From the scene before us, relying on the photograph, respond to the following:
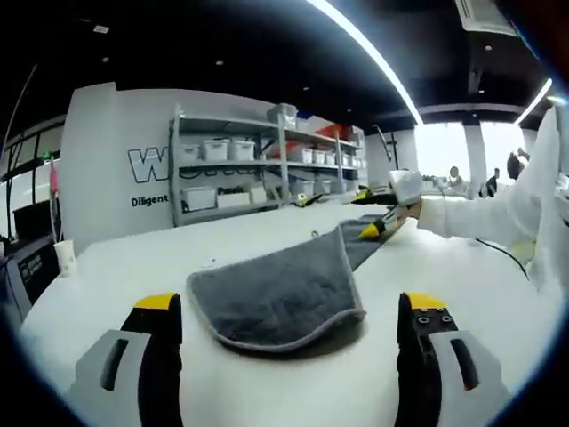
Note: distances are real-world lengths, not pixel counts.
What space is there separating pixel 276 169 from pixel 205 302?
3194mm

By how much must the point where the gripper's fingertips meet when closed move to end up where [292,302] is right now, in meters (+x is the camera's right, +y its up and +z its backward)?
(0.008, -0.057, -0.088)

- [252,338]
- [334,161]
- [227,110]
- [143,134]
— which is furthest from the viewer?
[334,161]

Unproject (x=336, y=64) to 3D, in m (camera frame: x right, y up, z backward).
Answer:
(0.764, 2.338, -2.203)

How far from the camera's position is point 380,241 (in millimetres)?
406

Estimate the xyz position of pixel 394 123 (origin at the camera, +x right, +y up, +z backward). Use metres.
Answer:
(3.304, 2.800, -4.685)

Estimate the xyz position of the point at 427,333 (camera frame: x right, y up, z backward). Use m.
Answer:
(0.063, -0.054, -0.055)

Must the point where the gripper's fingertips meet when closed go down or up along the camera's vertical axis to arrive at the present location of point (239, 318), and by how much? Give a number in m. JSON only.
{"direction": "down", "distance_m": 0.065}

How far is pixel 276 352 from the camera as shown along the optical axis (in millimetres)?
135

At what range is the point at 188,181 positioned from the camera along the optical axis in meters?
2.32

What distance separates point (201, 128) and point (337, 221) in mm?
2296

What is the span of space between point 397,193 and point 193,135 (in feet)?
8.73

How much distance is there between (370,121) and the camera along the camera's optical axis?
475.8 centimetres

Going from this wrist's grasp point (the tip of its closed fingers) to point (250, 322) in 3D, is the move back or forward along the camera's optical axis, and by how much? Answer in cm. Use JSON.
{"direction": "forward", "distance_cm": 4.7}

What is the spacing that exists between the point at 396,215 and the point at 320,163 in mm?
3113

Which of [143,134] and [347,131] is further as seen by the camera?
[347,131]

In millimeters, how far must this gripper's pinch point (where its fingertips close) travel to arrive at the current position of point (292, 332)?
73

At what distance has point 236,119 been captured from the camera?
2.14 meters

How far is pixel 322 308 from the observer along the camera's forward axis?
0.19 m

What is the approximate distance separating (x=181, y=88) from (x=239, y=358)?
3174 millimetres

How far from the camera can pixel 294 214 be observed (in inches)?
37.89

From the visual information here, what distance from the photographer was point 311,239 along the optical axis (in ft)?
1.56

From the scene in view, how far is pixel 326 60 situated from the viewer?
2.11 m

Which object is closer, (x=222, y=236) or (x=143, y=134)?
(x=222, y=236)

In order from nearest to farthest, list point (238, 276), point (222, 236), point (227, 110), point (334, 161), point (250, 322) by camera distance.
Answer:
1. point (250, 322)
2. point (238, 276)
3. point (222, 236)
4. point (227, 110)
5. point (334, 161)

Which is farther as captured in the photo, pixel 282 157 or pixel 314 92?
pixel 314 92

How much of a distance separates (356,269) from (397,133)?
20.769 feet
